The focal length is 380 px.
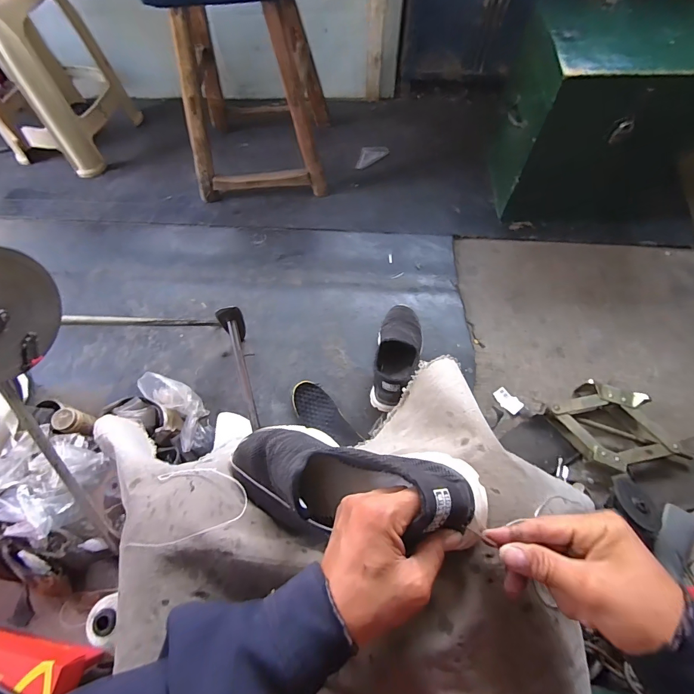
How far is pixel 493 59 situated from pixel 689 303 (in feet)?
2.742

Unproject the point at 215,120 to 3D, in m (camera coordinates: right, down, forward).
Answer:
(-0.382, -0.653, 1.100)

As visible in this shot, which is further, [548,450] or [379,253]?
[379,253]

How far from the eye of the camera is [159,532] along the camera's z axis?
1.116 feet

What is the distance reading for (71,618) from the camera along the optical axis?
0.631m

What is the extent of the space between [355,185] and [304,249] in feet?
0.949

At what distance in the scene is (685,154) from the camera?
1.019 meters

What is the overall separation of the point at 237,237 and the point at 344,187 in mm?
352

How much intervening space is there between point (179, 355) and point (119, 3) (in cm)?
97.8

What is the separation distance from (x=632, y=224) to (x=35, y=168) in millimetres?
1663

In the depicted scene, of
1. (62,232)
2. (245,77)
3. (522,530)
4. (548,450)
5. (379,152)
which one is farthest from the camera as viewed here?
(245,77)

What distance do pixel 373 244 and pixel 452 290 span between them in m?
0.241

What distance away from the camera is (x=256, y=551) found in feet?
1.098

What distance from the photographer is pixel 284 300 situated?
0.936 metres

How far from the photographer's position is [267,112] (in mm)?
1203

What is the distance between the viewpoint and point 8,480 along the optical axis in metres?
0.620

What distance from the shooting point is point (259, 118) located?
119.4 centimetres

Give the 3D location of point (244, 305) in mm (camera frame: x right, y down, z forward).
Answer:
(-251, -102, 924)

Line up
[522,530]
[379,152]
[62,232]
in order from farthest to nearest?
1. [379,152]
2. [62,232]
3. [522,530]

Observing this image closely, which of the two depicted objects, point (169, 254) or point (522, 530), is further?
point (169, 254)

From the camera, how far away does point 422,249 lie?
3.343 ft

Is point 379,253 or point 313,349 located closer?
point 313,349

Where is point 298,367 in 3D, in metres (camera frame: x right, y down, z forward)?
(-0.112, 0.046, 0.861)
